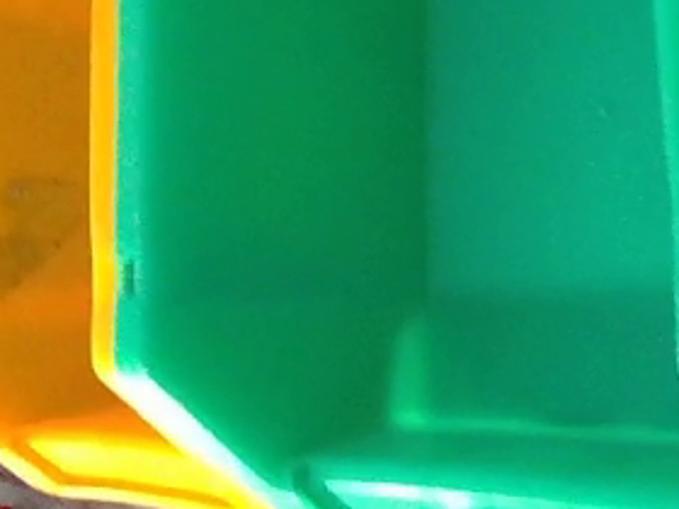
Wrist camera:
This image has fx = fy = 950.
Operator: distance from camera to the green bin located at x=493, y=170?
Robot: 212 millimetres.
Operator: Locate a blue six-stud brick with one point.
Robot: No blue six-stud brick in this image.
